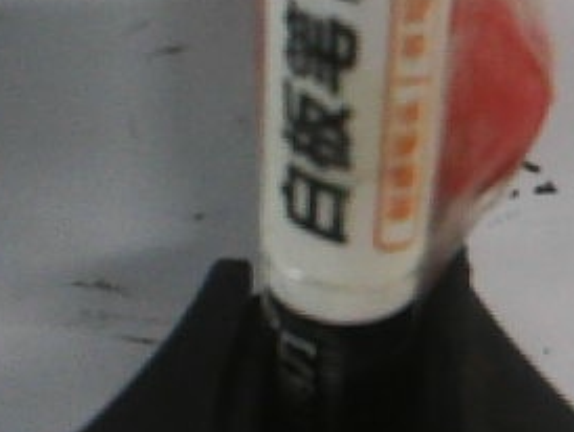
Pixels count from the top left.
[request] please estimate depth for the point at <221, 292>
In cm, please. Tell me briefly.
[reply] Along the camera's viewing axis, the point at <221, 292> is 11.1 cm out.
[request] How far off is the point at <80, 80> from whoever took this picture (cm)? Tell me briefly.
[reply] The depth of the point at <80, 80> is 11.9 cm.
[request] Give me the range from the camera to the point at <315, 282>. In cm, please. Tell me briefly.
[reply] Along the camera's viewing axis, the point at <315, 282> is 9.7 cm out.
